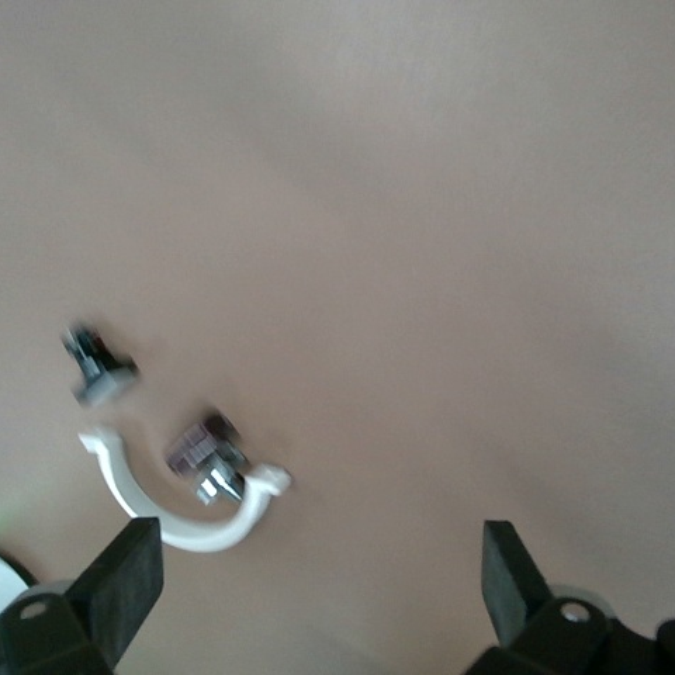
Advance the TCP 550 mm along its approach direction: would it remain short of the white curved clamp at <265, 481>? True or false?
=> False.
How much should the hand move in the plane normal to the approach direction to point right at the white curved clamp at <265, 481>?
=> 6.6 cm left / 7.8 cm down.
